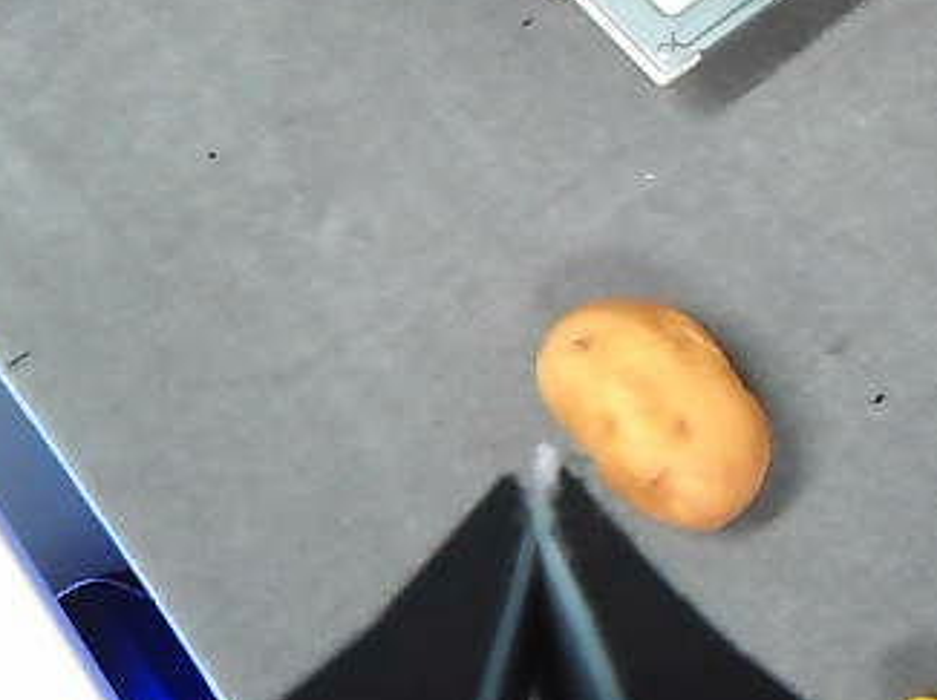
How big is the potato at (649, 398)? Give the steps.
True span ≈ 9.0 cm
Endpoints: (580, 307), (738, 513)
Apparent span = √((738 - 580)² + (513 - 307)²) = 260 px
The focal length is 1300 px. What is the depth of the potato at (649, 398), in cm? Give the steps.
Depth = focal length · true span / apparent span = 1300 · 9.0 / 260 = 45.0 cm
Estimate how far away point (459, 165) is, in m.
0.53
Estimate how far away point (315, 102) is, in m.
0.54
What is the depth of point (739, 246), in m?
0.52
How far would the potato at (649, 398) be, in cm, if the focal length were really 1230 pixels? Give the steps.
Depth = focal length · true span / apparent span = 1230 · 9.0 / 260 = 42.6 cm
